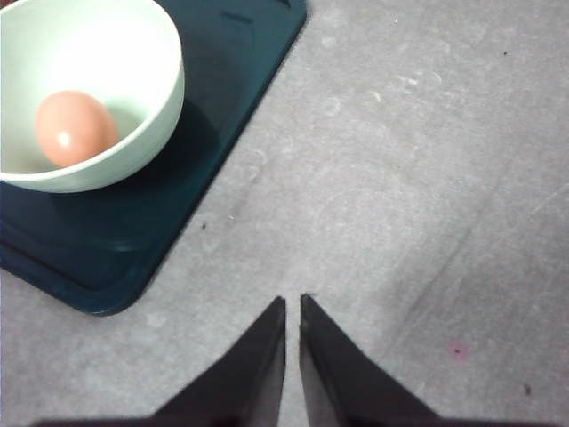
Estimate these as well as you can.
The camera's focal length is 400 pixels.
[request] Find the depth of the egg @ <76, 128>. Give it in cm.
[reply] About 22 cm.
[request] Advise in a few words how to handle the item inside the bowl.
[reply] Grip it gently; it may be fragile.
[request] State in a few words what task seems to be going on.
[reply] Possibly moving an egg into or out of a bowl.
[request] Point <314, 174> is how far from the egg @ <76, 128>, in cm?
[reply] ~14 cm
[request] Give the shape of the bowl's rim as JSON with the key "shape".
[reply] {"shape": "round"}
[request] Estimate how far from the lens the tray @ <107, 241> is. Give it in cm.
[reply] The depth is 24 cm.
